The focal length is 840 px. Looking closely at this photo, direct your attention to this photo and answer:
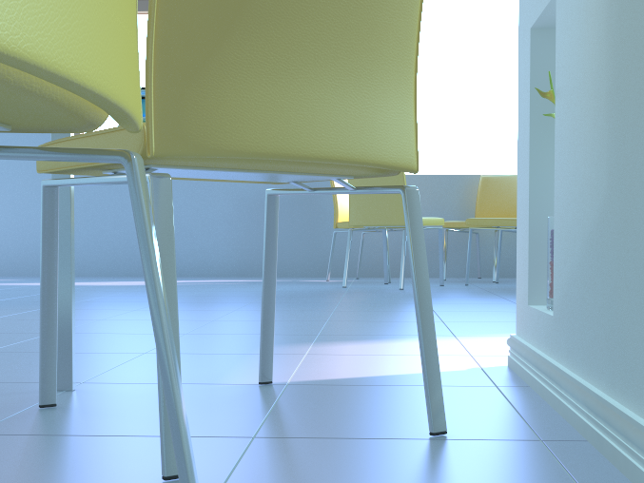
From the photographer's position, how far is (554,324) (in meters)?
1.27

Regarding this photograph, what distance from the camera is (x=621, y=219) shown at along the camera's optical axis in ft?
3.04

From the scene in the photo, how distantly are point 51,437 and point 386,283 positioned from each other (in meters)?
3.91

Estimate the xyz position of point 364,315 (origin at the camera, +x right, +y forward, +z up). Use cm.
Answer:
(14, 280, -25)

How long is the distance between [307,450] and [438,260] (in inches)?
194

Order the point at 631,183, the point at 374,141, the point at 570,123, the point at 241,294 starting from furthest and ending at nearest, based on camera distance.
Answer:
the point at 241,294, the point at 570,123, the point at 374,141, the point at 631,183

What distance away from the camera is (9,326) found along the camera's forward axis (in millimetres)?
2427

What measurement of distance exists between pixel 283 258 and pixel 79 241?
145 cm

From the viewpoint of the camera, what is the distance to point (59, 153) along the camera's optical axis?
2.23 ft

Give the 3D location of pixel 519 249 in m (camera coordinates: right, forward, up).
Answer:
(0.38, 1.59, -0.02)

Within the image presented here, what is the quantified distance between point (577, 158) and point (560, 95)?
0.15 meters

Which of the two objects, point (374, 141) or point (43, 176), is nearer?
point (374, 141)

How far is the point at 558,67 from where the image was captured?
1259 millimetres

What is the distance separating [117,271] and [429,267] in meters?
2.19

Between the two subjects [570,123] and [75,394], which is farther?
[75,394]

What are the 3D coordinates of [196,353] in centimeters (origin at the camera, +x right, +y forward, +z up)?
(-27, 184, -24)

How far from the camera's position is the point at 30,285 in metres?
4.73

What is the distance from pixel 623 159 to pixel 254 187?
5.07 m

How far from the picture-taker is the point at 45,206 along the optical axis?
120 cm

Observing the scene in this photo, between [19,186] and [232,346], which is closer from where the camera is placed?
[232,346]

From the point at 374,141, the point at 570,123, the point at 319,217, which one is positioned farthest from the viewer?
the point at 319,217

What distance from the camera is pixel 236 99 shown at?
0.93 meters

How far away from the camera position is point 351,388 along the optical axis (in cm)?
139
